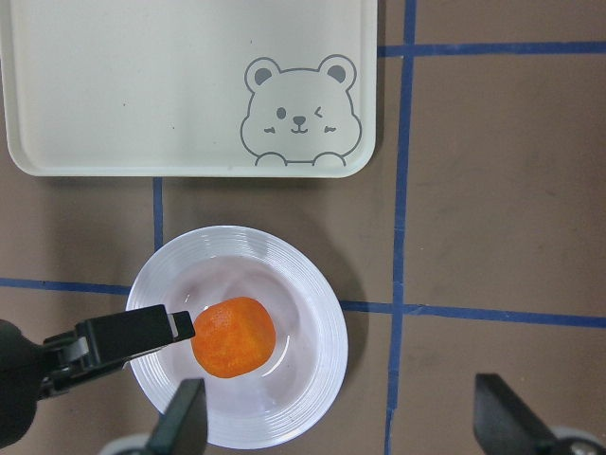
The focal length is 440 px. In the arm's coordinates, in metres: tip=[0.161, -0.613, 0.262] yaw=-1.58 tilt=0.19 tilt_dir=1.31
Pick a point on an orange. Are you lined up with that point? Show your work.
Orange: at (234, 340)
Where the gripper would land: (370, 269)
Error right in the image ≈ -0.115 m
Error up in the image ≈ -0.053 m
Image right, in the arm's axes = (cos(yaw), sin(yaw)) = (cos(-1.58), sin(-1.58)) = (-0.009, -1.000)
Image up, in the arm's axes = (-sin(yaw), cos(yaw)) = (1.000, -0.009)
Move = error right * image right + error up * image up = -0.115 * (-0.009, -1.000) + (-0.053) * (1.000, -0.009) = (-0.052, 0.115) m
Target = tip + move = (0.161, -0.613) + (-0.052, 0.115) = (0.109, -0.498) m
Length of the move = sqrt((-0.052)^2 + 0.115^2) = 0.126 m
Lined up (within 0.02 m)? 0.126 >= 0.02, so no
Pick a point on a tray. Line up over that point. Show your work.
Tray: at (133, 87)
Where the gripper would land: (370, 269)
Error right in the image ≈ -0.228 m
Error up in the image ≈ 0.182 m
Image right, in the arm's axes = (cos(yaw), sin(yaw)) = (cos(-1.58), sin(-1.58)) = (-0.009, -1.000)
Image up, in the arm's axes = (-sin(yaw), cos(yaw)) = (1.000, -0.009)
Move = error right * image right + error up * image up = -0.228 * (-0.009, -1.000) + 0.182 * (1.000, -0.009) = (0.184, 0.226) m
Target = tip + move = (0.161, -0.613) + (0.184, 0.226) = (0.345, -0.387) m
Length of the move = sqrt(0.184^2 + 0.226^2) = 0.291 m
Lined up to begin with (within 0.02 m)? 0.291 >= 0.02, so no
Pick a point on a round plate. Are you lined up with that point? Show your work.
Round plate: at (261, 408)
Where the gripper would land: (370, 269)
Error right in the image ≈ -0.109 m
Error up in the image ≈ -0.140 m
Image right, in the arm's axes = (cos(yaw), sin(yaw)) = (cos(-1.58), sin(-1.58)) = (-0.009, -1.000)
Image up, in the arm's axes = (-sin(yaw), cos(yaw)) = (1.000, -0.009)
Move = error right * image right + error up * image up = -0.109 * (-0.009, -1.000) + (-0.140) * (1.000, -0.009) = (-0.139, 0.110) m
Target = tip + move = (0.161, -0.613) + (-0.139, 0.110) = (0.022, -0.503) m
Length of the move = sqrt((-0.139)^2 + 0.110^2) = 0.177 m
Lined up (within 0.02 m)? 0.177 >= 0.02, so no
